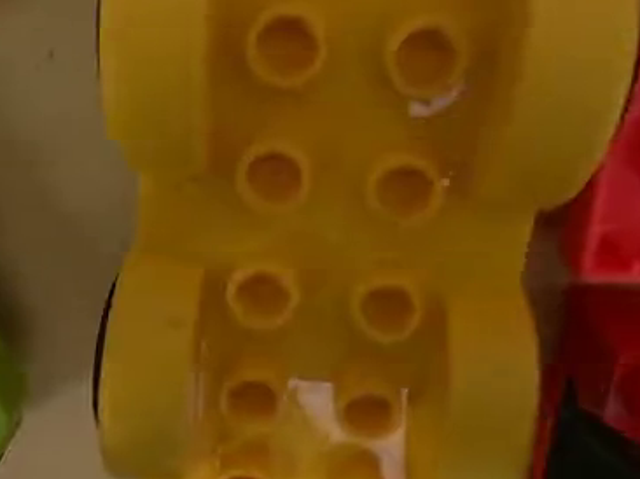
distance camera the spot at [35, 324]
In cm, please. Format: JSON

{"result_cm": 11.8}

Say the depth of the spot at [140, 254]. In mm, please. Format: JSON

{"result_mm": 86}

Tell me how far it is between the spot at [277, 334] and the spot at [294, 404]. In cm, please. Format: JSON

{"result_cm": 1.1}

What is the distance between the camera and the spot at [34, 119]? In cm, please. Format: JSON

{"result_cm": 10.4}

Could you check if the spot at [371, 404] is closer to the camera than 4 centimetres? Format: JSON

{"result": false}

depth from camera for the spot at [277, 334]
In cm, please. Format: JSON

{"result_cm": 9.1}

